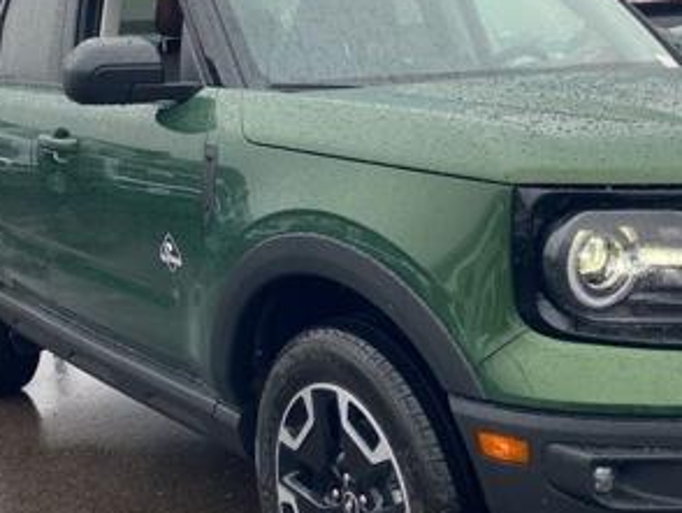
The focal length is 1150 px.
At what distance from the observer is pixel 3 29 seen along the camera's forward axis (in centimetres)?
461

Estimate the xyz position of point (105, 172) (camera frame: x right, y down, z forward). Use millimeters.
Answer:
(-694, -249, 3497)

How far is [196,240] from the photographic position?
9.97 feet

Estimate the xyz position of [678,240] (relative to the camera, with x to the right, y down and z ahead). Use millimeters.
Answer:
(617, -29, 2048)

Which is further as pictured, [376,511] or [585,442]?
[376,511]

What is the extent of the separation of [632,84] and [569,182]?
782mm

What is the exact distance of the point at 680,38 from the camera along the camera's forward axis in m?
8.83

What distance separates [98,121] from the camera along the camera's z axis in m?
3.55

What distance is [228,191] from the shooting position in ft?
9.46

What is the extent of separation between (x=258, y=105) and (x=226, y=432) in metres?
0.88

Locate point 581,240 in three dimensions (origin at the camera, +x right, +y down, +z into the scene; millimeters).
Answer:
(444, -30, 2089)

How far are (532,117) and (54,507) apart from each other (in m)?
2.39

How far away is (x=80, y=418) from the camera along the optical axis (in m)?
4.85

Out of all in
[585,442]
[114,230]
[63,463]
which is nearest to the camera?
[585,442]

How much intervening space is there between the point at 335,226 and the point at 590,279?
639 millimetres

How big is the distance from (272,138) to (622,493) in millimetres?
1210

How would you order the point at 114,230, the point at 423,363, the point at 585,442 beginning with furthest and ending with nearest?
the point at 114,230, the point at 423,363, the point at 585,442

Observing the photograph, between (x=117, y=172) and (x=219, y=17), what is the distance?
0.60 meters

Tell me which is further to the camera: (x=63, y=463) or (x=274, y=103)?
(x=63, y=463)

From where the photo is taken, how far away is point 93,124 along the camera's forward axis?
358 centimetres

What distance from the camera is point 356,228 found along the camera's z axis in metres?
2.45

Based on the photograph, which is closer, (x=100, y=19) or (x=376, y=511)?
(x=376, y=511)

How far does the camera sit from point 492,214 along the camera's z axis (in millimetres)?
2142
